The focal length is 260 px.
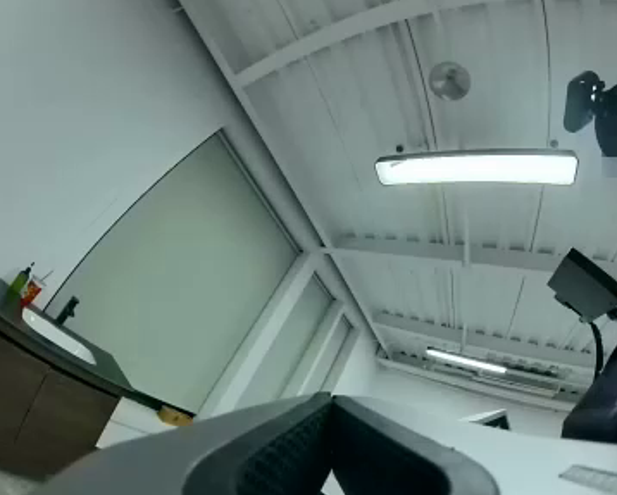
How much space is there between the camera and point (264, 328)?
95.49 inches

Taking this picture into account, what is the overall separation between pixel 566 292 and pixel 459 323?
338.7 centimetres

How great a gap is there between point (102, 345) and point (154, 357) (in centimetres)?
40.4

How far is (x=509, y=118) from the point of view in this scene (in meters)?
1.217

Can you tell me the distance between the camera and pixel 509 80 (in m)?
1.073

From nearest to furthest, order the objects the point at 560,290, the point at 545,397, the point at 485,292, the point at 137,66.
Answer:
1. the point at 560,290
2. the point at 137,66
3. the point at 485,292
4. the point at 545,397

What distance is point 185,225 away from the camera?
6.250 feet

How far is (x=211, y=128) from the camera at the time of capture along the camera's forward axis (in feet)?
6.079

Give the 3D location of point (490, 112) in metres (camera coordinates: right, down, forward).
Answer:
(1.048, -0.817, 1.262)

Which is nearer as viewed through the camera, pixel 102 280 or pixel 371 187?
pixel 102 280

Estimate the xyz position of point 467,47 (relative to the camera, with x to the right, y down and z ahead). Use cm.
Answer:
(81.7, -108.6, 107.6)

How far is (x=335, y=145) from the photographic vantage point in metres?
2.052

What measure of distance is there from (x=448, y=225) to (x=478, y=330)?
6.319ft

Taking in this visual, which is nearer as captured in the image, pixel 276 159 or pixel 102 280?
pixel 102 280

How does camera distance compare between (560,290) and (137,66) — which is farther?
(137,66)

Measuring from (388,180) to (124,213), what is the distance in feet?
5.662

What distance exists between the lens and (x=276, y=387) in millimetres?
2840

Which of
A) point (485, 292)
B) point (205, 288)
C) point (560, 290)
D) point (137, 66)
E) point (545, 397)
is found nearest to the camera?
point (560, 290)

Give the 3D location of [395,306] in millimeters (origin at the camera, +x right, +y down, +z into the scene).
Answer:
(1254, 840, 3571)

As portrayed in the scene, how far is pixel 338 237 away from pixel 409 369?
3040mm

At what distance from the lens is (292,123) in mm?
2079

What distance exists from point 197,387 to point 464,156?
2.603m

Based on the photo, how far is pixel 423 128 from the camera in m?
1.578
